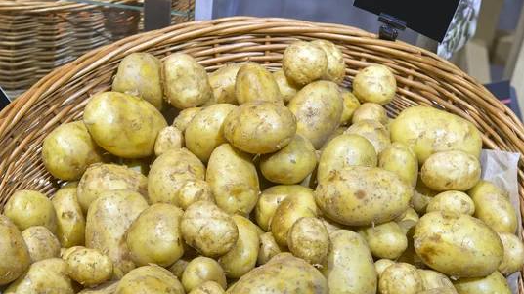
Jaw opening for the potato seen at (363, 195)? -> 5.6 centimetres.
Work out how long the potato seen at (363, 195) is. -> 9.2 centimetres.
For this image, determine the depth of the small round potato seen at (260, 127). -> 91.6 centimetres.
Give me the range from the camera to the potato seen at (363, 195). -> 90.3 centimetres.
